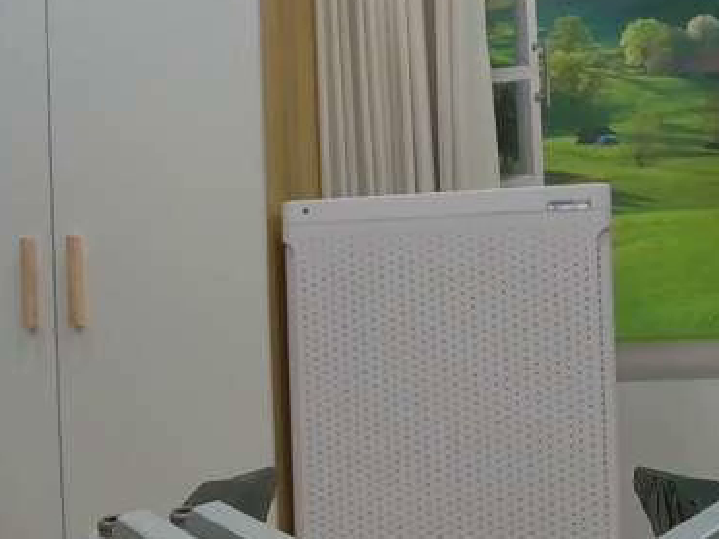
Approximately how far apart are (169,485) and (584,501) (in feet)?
2.315

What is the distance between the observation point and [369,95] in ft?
5.450

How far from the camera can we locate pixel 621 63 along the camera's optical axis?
168.0cm

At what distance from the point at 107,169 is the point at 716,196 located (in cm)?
123.8

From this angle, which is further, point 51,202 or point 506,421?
point 51,202

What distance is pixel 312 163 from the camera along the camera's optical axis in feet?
5.329

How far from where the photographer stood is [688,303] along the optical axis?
5.320ft

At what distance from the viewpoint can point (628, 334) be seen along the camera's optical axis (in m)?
1.646

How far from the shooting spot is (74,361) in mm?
1382

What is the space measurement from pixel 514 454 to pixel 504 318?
223mm

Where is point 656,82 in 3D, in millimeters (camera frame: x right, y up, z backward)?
(654, 413, -1660)

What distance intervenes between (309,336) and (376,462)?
0.242m

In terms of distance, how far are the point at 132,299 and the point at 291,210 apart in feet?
1.051

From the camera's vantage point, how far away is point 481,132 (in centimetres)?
164.1

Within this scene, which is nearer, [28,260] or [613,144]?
[28,260]

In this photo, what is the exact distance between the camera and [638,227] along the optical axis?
1.653m

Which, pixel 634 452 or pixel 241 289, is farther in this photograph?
pixel 634 452

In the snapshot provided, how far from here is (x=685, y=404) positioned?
5.295ft

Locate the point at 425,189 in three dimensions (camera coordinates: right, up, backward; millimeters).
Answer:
(141, 170, -1633)

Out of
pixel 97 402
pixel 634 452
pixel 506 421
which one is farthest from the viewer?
pixel 634 452

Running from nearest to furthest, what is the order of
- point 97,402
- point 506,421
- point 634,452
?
point 506,421 → point 97,402 → point 634,452

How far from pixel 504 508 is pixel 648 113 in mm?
947

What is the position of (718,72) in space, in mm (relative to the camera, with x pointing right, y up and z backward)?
(782, 430, -1630)
